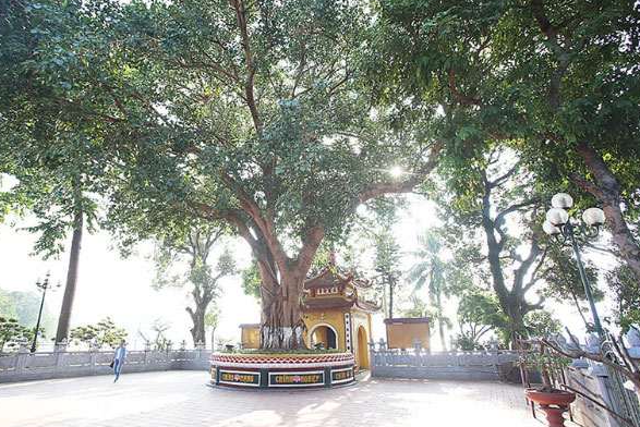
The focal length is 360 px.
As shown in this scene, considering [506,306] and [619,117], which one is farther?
[506,306]

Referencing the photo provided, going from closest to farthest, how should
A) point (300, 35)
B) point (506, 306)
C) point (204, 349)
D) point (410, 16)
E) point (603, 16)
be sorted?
point (603, 16), point (410, 16), point (300, 35), point (506, 306), point (204, 349)

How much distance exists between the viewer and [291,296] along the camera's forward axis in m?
13.8

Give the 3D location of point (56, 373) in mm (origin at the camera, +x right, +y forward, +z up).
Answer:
(-11320, 15040, -6838)

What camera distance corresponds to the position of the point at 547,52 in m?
7.64

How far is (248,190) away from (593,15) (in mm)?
10096

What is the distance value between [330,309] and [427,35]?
1357 centimetres

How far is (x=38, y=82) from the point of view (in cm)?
910

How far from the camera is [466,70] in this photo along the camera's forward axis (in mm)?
7023

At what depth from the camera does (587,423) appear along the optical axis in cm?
657

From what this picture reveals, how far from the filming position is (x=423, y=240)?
33567 millimetres

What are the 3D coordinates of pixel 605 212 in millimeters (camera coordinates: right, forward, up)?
(4907, 6394, 16)

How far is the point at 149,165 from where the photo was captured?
1053 cm

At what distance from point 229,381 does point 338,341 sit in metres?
6.49

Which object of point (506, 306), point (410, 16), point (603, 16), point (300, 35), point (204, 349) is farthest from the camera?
point (204, 349)

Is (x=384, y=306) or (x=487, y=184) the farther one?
(x=384, y=306)

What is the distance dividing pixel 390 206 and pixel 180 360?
1558 centimetres

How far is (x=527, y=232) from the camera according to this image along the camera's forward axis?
18407mm

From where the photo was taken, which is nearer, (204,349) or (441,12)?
(441,12)

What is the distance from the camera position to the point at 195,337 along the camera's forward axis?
1005 inches

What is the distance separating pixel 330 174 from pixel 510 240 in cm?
1282

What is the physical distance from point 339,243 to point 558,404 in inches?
349

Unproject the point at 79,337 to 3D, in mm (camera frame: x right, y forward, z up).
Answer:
(-13282, 19315, -6805)
